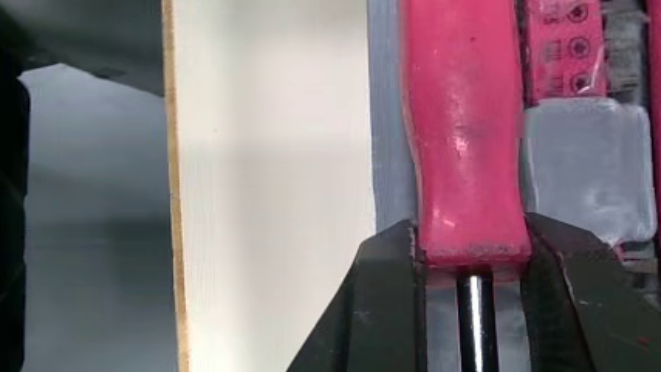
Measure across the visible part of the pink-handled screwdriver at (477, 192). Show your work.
Actual size: about 1.5 cm
Edges: (420, 197), (517, 190)
Size in pixels = sqrt((517 - 420)^2 + (197 - 190)^2) = 97 px
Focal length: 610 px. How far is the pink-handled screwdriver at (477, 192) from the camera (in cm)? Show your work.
Depth = focal length * actual size / size in pixels = 610 * 1.5 / 97 = 9.4 cm
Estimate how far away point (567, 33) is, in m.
0.120
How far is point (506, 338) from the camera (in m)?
0.117
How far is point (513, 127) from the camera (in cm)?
9.4
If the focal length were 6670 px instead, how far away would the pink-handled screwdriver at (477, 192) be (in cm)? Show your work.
Depth = focal length * actual size / size in pixels = 6670 * 1.5 / 97 = 103.1 cm
